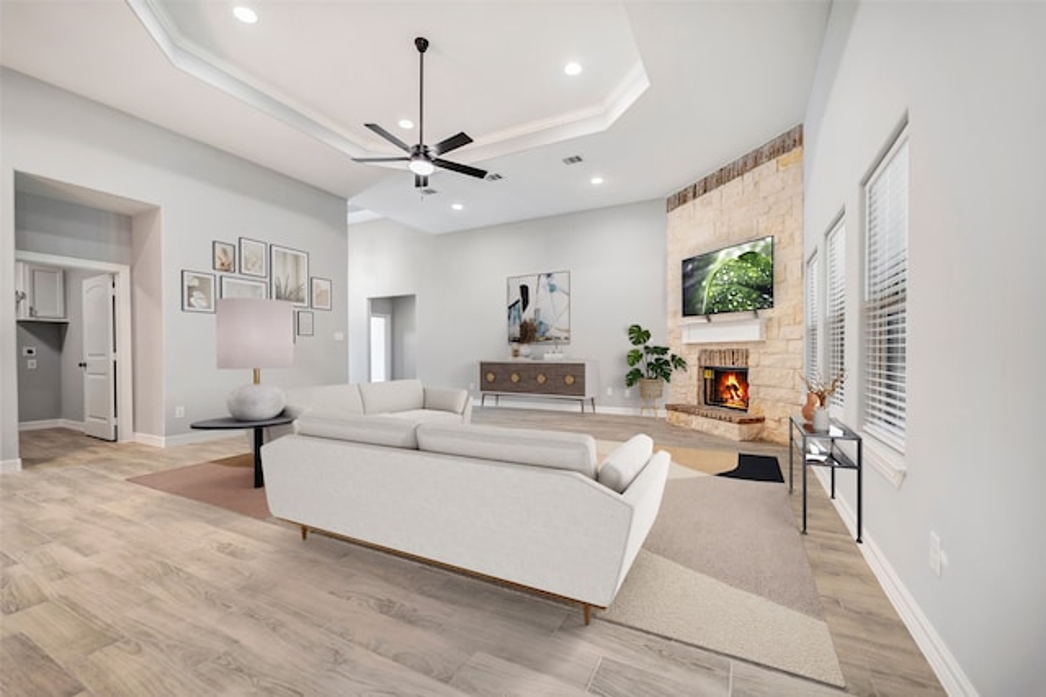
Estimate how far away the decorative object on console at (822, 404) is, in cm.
278.5
